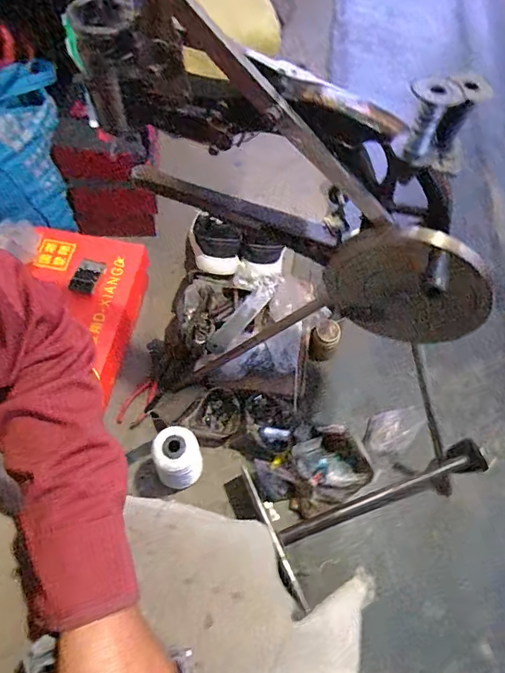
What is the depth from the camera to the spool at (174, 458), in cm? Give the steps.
Edges: (176, 426), (176, 490)
Physical size across the view ≈ 10.4 cm
Apparent size = 490 − 426 = 64 px
Focal length ≈ 450 px
Distance = focal length × physical size / apparent size = 450 × 10.4 / 64 = 73.1 cm
